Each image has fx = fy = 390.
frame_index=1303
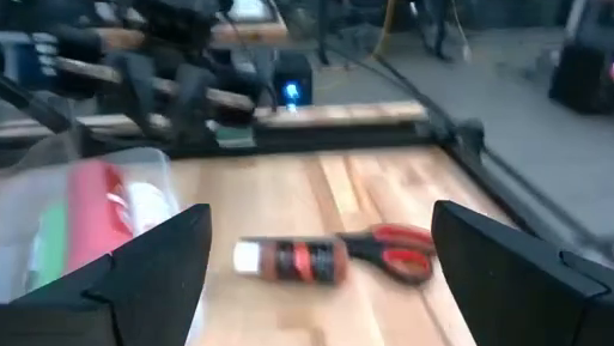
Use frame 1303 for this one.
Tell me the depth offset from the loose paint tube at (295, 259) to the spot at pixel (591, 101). approx. 2579mm
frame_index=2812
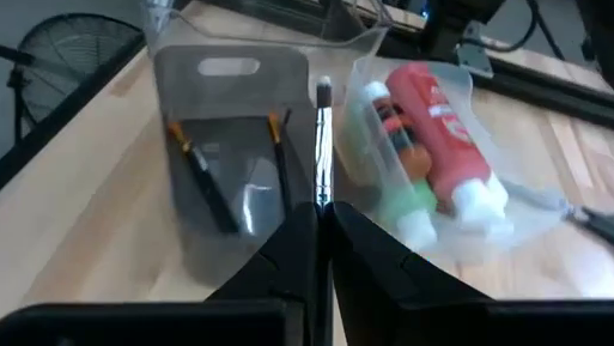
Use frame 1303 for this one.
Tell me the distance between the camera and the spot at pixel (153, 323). approx. 72mm
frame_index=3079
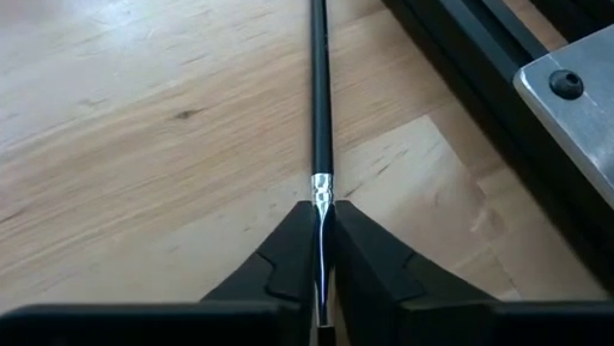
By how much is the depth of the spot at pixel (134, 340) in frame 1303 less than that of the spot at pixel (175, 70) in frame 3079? 68mm
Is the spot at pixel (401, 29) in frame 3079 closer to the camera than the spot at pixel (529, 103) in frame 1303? yes
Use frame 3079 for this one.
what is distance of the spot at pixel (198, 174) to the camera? approx. 121mm
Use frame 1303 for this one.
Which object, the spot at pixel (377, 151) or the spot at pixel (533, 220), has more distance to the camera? the spot at pixel (377, 151)
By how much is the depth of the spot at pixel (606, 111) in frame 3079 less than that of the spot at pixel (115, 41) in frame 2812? 838mm
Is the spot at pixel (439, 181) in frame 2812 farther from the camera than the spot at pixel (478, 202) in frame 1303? no
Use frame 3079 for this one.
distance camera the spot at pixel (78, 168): approx. 118mm
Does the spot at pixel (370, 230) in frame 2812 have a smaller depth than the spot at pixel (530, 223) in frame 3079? yes
